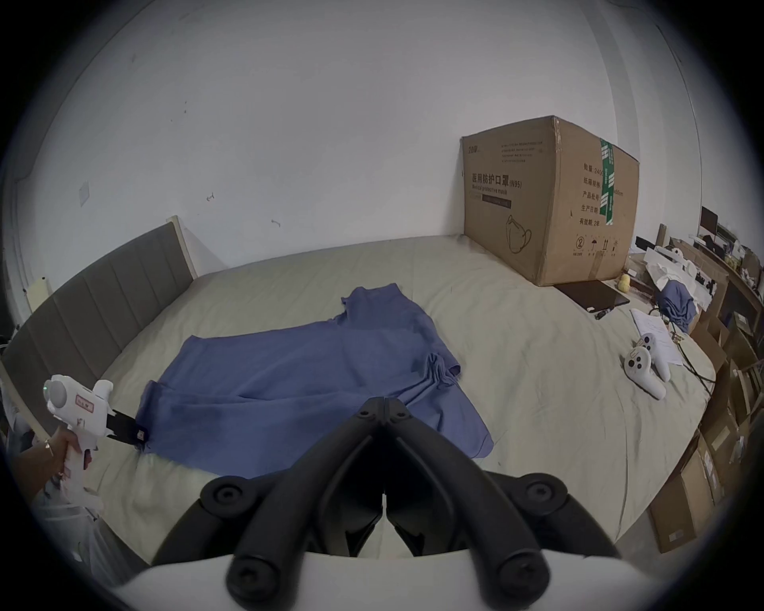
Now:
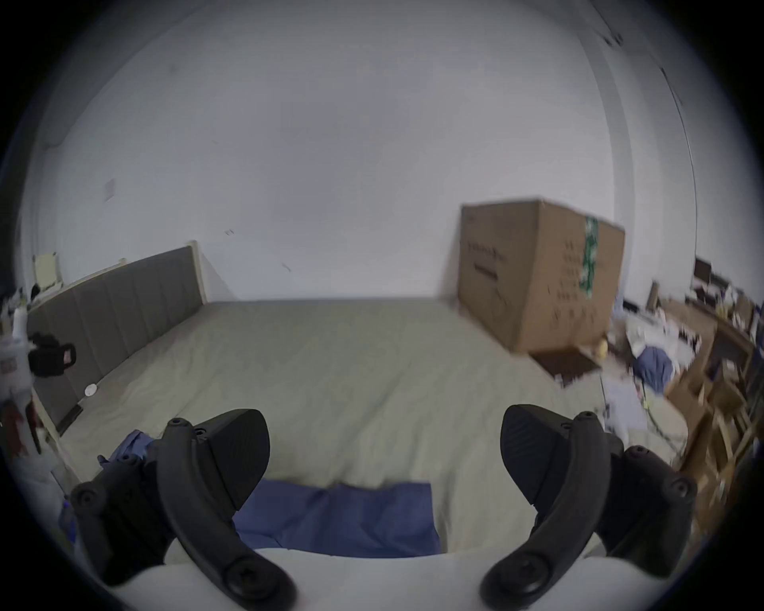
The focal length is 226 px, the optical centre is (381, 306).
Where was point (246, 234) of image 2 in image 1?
[228, 195]
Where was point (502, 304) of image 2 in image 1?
[520, 232]
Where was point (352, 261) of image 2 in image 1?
[347, 205]
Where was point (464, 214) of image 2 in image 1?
[465, 146]
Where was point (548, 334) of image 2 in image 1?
[573, 264]
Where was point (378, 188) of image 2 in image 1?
[367, 124]
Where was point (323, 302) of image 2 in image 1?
[320, 252]
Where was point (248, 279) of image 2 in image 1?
[236, 243]
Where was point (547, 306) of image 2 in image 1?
[570, 232]
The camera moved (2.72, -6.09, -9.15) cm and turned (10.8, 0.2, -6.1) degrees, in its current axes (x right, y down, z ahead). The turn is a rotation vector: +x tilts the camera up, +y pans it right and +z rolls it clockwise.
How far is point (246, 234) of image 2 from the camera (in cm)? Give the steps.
Match in image 1: (228, 195)
Lens distortion: too large to triangulate
Depth ≈ 103.4 cm
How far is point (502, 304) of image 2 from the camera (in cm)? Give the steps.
Match in image 1: (520, 232)
Lens distortion: too large to triangulate
Depth ≈ 73.8 cm
